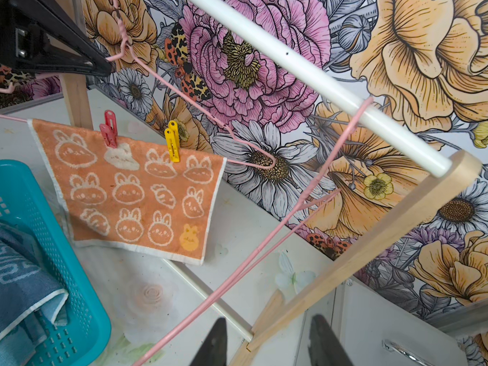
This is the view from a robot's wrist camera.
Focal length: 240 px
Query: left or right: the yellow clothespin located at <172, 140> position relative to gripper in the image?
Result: left
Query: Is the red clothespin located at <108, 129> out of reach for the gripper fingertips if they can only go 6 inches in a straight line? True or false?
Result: true
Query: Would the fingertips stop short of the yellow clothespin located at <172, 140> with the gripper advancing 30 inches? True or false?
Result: false
